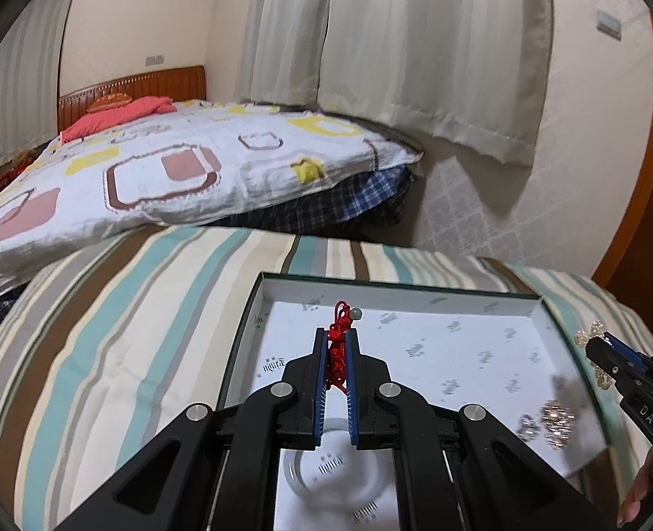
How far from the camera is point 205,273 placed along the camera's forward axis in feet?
0.94

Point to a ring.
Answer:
[528,427]

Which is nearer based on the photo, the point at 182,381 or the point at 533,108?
the point at 182,381

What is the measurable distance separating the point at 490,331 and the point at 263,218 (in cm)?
49.6

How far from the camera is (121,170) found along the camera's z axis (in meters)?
0.44

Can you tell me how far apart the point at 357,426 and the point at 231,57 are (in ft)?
7.60

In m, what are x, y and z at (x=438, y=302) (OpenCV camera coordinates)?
(0.115, 0.038, 0.262)

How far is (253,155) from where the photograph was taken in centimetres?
60.0

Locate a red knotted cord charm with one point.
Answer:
(338, 356)

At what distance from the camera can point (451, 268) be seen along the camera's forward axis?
1.184 ft

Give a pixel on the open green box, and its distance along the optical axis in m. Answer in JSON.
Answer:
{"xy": [244, 334], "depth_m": 0.201}

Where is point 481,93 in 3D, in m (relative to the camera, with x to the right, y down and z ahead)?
(0.424, -0.484, 0.554)

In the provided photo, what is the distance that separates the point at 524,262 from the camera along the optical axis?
0.72m

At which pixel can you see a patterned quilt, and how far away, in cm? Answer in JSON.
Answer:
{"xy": [161, 162], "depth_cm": 49.2}

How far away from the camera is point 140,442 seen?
0.13 m

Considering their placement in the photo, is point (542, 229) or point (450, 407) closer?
point (450, 407)

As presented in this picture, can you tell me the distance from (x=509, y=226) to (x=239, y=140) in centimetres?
84.4

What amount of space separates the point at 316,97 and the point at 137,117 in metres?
1.26

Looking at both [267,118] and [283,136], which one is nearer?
[283,136]

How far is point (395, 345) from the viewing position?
0.770 feet

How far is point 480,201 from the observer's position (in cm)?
77.0
